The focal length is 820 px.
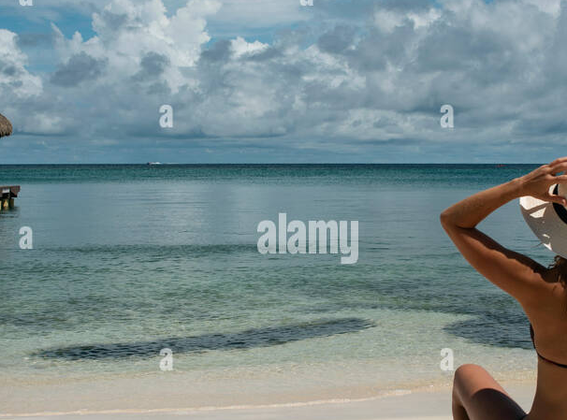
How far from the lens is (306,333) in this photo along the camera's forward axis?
33.6 ft

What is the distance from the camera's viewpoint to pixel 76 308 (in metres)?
12.2

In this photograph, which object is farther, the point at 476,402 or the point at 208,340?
the point at 208,340

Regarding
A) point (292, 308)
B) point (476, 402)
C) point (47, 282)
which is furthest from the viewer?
point (47, 282)

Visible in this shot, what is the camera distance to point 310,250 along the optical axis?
20824 millimetres

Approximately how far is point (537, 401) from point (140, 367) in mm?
5893

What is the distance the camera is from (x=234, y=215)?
34093 mm

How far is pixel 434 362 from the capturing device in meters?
8.79

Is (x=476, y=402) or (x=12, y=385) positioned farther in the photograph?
(x=12, y=385)

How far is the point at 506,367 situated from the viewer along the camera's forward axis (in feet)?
28.2

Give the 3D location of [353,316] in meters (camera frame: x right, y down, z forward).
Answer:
(0.97, 1.49, 11.37)

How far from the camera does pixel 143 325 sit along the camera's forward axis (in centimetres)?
1088

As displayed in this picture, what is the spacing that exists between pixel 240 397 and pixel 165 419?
1005mm

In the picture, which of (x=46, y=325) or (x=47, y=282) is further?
(x=47, y=282)

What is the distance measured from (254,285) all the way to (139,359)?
5517mm

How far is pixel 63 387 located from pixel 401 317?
512 cm

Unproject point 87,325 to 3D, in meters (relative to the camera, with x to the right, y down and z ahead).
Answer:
(-2.58, 1.54, 10.85)

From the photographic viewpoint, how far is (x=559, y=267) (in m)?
3.18

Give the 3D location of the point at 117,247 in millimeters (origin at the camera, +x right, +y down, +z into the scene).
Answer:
(-4319, 996, 21603)

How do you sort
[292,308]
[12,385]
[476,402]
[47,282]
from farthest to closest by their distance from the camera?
[47,282]
[292,308]
[12,385]
[476,402]

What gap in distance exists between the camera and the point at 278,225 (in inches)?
1158

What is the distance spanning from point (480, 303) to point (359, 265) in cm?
507

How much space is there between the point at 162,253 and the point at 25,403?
41.8 feet
